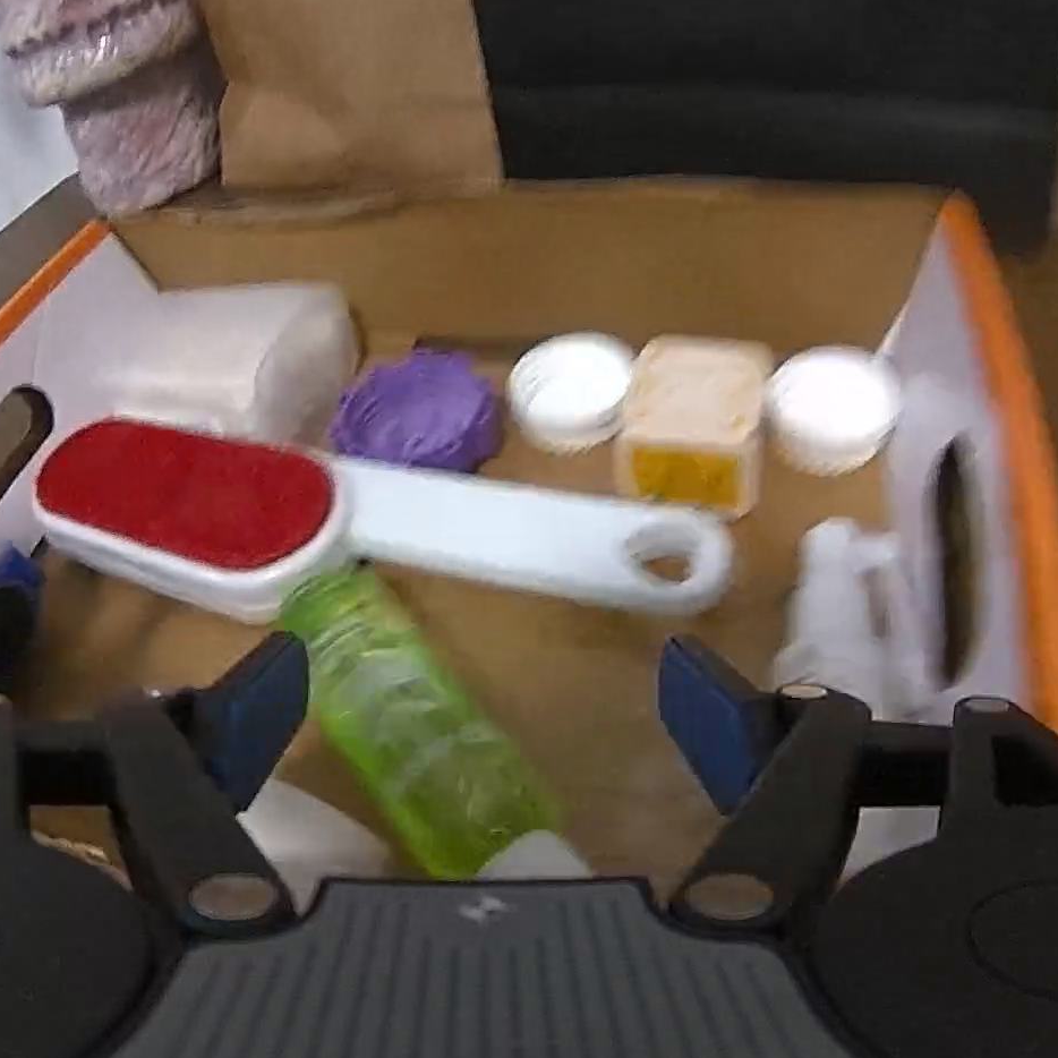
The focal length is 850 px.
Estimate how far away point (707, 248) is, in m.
0.264
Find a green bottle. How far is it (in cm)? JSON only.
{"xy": [442, 770], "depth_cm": 17.6}
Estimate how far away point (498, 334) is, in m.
0.315
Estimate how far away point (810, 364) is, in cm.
26.0
